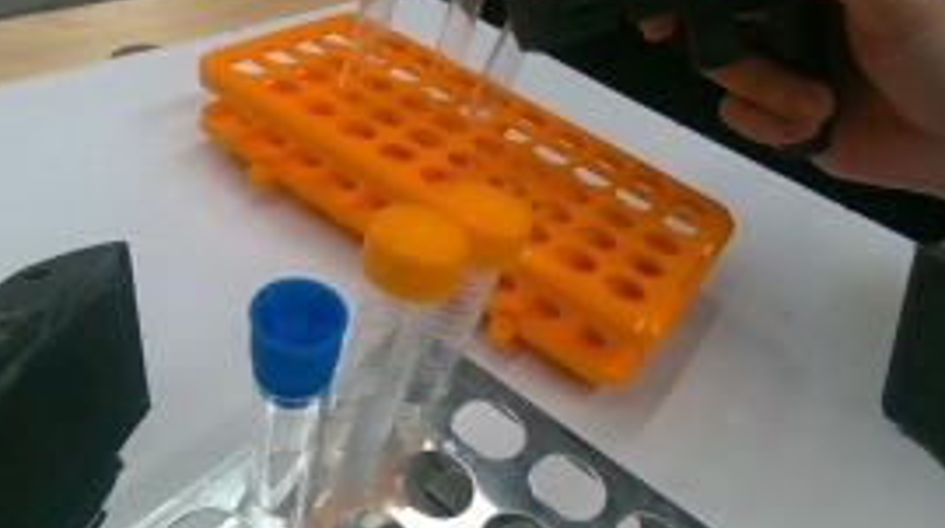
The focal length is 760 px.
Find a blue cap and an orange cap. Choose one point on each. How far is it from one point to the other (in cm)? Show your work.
Blue cap: pixel (295, 309), depth ~ 13.1 cm
Orange cap: pixel (414, 250), depth ~ 14.9 cm
Difference across the image ~ 2.3 cm
Depth difference = 14.9 - 13.1 = 1.8 cm
Total distance = sqrt(difference across the image**2 + depth difference**2) = sqrt(2.3**2 + 1.8**2) = 2.9 cm
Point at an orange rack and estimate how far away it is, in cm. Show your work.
Location: (355, 131)
Edges: (208, 57), (680, 310)
Size in the image = sqrt((680 - 208)**2 + (310 - 57)**2) = 536 px
Actual size ~ 23.9 cm
Distance from the camera = focal length * actual size / size in the image = 760 * 23.9 / 536 = 33.9 cm
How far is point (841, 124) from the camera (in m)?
0.324
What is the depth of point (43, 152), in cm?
35.1
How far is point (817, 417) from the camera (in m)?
0.334
